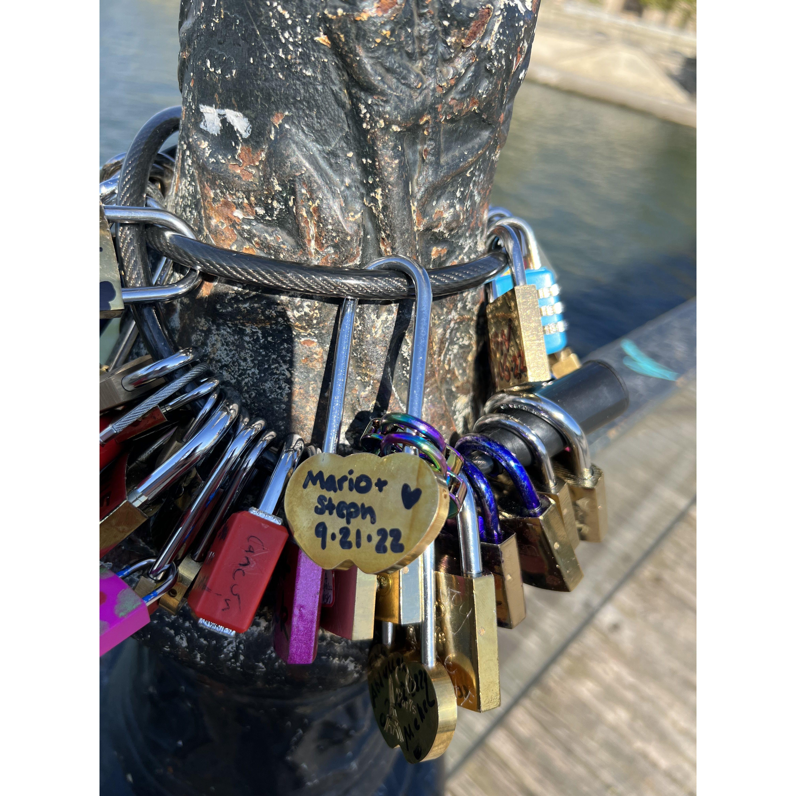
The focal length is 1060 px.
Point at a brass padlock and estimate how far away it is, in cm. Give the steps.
Pixel: (468, 619)
Opposite edges: (468, 487), (474, 710)
Apparent size = √((474 − 468)² + (710 − 487)²) = 223 px
Physical size ≈ 7.0 cm
Depth = focal length × physical size ÷ apparent size = 1060 × 7.0 ÷ 223 = 33.3 cm
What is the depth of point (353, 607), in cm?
32.1
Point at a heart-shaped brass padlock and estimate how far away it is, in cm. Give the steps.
Pixel: (364, 509)
Opposite edges: (285, 510), (447, 509)
Apparent size = √((447 − 285)² + (510 − 509)²) = 162 px
Physical size ≈ 4.5 cm
Depth = focal length × physical size ÷ apparent size = 1060 × 4.5 ÷ 162 = 29.4 cm
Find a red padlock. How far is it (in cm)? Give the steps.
Pixel: (245, 555)
Opposite edges: (210, 628), (299, 437)
Apparent size = √((299 − 210)² + (628 − 437)²) = 211 px
Physical size ≈ 6.3 cm
Depth = focal length × physical size ÷ apparent size = 1060 × 6.3 ÷ 211 = 31.6 cm
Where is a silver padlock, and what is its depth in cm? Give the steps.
Pixel: (579, 464)
Opposite edges: (530, 395), (606, 529)
Apparent size = √((606 − 530)² + (529 − 395)²) = 154 px
Physical size ≈ 5.5 cm
Depth = focal length × physical size ÷ apparent size = 1060 × 5.5 ÷ 154 = 37.9 cm
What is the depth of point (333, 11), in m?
0.289
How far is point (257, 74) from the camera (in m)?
0.305
